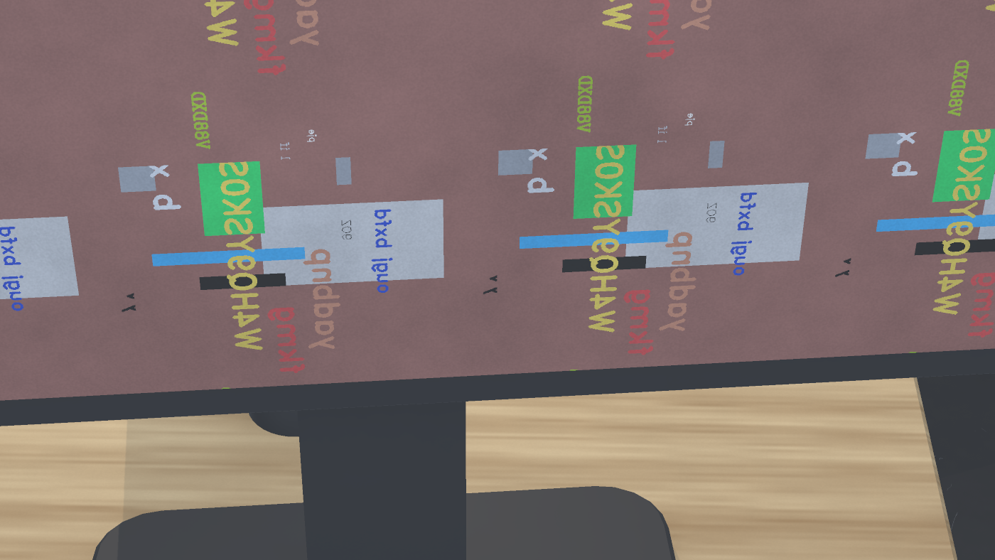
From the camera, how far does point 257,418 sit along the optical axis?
85.5 cm

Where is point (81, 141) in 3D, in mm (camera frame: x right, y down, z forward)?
(-119, -40, 593)

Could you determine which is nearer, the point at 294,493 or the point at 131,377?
the point at 131,377

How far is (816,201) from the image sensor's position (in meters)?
0.63

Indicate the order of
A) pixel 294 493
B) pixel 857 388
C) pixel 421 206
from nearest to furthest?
pixel 421 206 < pixel 294 493 < pixel 857 388

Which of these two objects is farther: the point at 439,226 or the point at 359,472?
the point at 359,472

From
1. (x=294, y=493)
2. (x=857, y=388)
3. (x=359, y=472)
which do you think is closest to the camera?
(x=359, y=472)

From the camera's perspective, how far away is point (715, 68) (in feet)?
1.96

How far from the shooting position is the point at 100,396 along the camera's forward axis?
653mm

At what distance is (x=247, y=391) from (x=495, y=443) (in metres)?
0.21

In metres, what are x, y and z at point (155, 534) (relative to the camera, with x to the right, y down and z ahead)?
(-0.131, 0.097, 0.794)

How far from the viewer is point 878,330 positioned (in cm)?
66.4

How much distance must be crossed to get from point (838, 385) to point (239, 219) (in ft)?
1.15

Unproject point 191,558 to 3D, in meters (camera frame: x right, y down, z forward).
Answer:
(-0.115, 0.105, 0.784)

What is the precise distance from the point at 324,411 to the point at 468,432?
0.18 metres

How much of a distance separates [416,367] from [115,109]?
5.17 inches

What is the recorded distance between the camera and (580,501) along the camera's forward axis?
31.89 inches

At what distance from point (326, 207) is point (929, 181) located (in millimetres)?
182

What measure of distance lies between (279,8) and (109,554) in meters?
0.29

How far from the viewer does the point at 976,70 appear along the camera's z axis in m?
0.61

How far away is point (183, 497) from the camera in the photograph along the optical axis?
82.4 cm

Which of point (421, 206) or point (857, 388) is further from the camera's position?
point (857, 388)

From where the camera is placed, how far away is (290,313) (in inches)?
25.15
